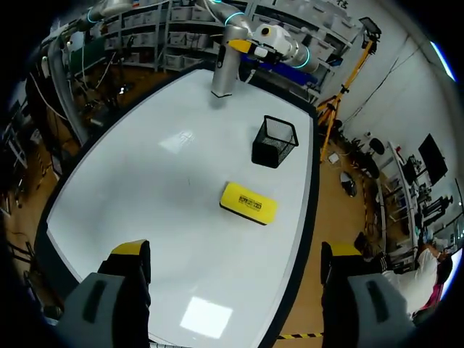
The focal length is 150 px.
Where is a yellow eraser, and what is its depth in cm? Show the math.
Location: (251, 206)
Opposite edges: (223, 192), (274, 215)
Apparent size = √((274 - 223)² + (215 - 192)²) = 56 px
Physical size ≈ 11.0 cm
Distance from the camera = focal length · physical size / apparent size = 150 · 11.0 / 56 = 29.5 cm
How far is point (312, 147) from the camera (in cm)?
47.1
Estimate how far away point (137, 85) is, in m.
1.65
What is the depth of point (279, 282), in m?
0.24
